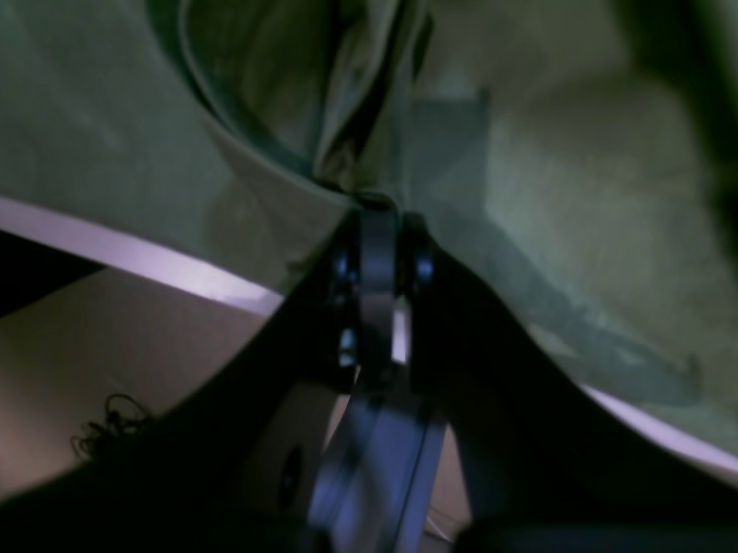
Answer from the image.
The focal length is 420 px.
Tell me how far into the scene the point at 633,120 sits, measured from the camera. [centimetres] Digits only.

10.5

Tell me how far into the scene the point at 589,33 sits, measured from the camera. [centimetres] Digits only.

10.0

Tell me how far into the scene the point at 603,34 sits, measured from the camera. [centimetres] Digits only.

9.9

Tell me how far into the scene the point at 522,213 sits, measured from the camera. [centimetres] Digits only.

12.5

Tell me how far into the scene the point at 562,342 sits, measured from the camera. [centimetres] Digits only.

14.2

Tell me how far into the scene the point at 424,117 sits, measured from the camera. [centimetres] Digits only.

11.8

